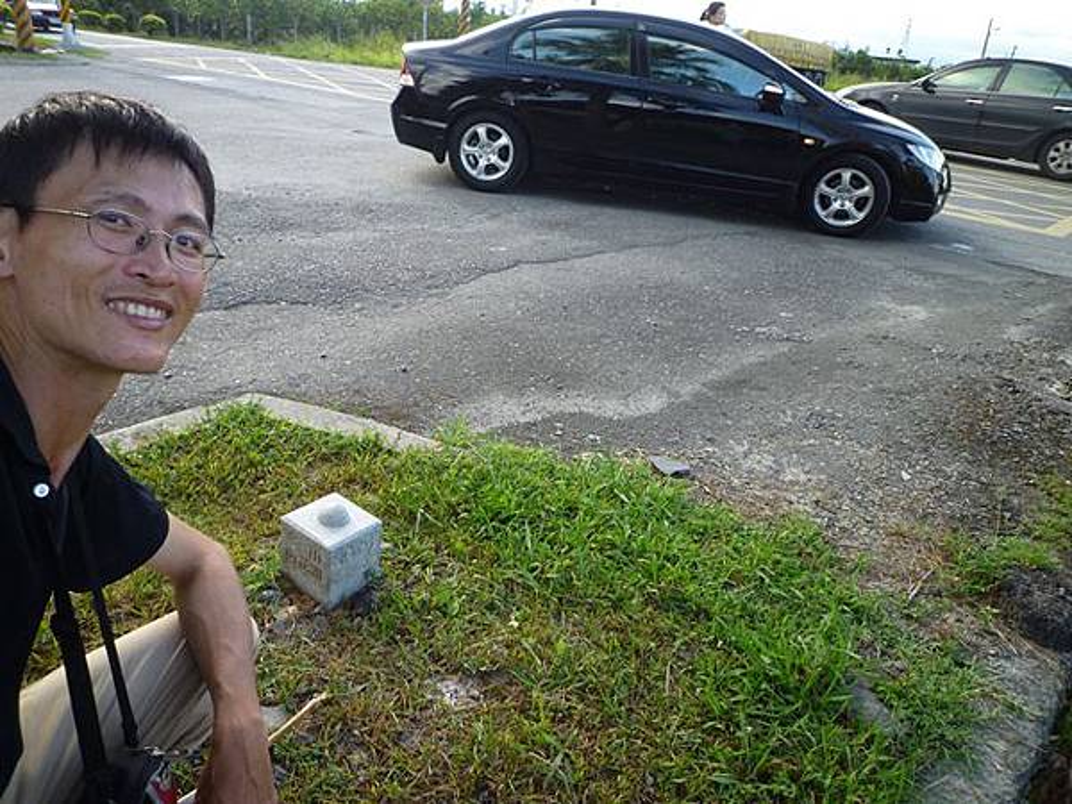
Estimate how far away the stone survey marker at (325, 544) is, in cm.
221.7
